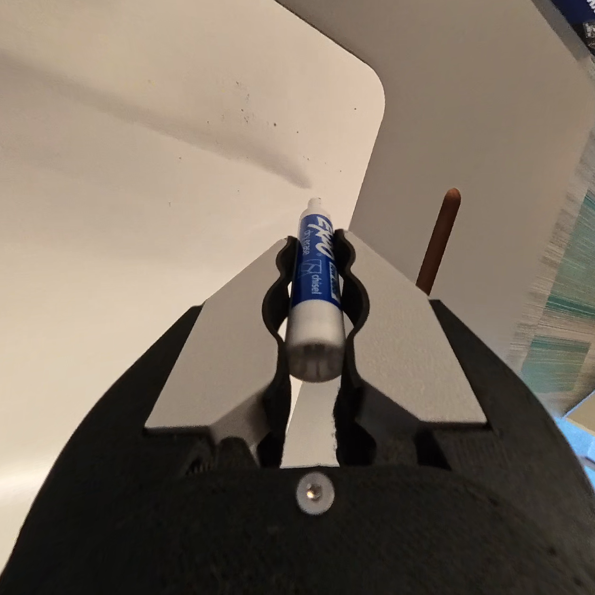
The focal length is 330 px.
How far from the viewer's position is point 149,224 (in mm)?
160

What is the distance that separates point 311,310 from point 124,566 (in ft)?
0.21

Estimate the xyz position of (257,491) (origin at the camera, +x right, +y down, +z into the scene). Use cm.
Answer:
(-0.6, 2.9, 5.4)

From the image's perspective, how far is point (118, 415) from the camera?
71mm

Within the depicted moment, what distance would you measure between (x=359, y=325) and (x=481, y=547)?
0.05 metres

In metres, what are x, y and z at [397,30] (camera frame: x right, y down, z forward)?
(0.062, -0.164, 0.180)

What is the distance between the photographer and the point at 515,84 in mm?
236

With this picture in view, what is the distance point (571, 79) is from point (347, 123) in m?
0.25

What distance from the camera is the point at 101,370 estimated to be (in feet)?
0.57

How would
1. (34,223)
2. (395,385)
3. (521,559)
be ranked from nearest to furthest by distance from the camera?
(521,559)
(395,385)
(34,223)

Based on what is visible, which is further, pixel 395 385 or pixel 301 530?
pixel 395 385

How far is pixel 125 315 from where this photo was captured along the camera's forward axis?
17.0 cm

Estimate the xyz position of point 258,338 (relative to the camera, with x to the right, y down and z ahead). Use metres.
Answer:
(-0.010, 0.010, 0.085)

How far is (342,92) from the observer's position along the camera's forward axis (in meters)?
0.18

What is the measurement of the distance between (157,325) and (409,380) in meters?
0.14

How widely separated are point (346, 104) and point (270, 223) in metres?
0.08

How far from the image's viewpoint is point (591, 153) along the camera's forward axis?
1635mm

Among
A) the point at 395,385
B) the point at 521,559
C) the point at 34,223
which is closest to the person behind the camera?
the point at 521,559

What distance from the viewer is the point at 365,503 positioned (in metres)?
0.05

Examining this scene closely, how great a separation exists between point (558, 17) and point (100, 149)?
0.43 m

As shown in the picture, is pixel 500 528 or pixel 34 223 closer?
pixel 500 528

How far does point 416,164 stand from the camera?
0.718 ft

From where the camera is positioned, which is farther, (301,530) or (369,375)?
(369,375)
